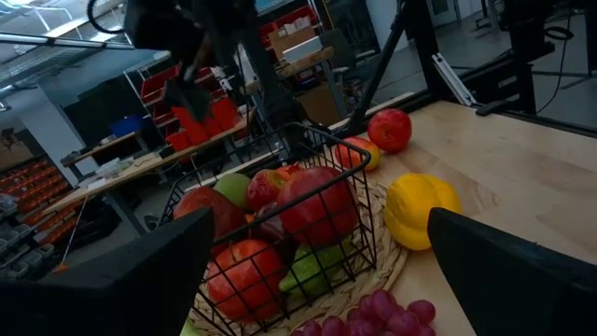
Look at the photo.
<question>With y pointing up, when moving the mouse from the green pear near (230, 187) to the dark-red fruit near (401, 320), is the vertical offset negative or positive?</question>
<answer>negative</answer>
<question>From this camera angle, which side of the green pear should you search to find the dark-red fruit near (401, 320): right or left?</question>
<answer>right</answer>
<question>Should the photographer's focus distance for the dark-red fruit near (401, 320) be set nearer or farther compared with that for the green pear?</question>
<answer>nearer</answer>
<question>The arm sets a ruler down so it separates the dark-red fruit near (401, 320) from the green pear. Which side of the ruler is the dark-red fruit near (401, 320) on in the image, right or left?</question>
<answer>right</answer>
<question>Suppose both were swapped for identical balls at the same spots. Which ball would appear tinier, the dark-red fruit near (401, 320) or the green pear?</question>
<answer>the green pear</answer>
